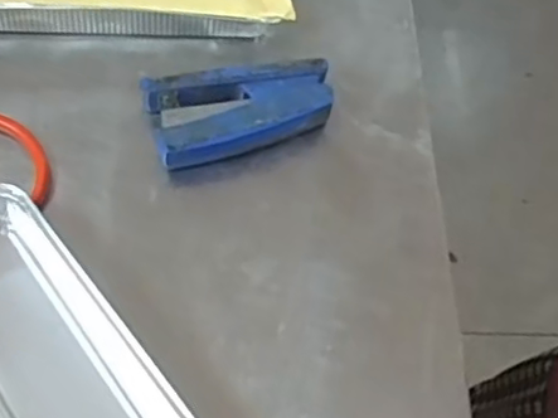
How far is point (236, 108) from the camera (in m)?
0.488
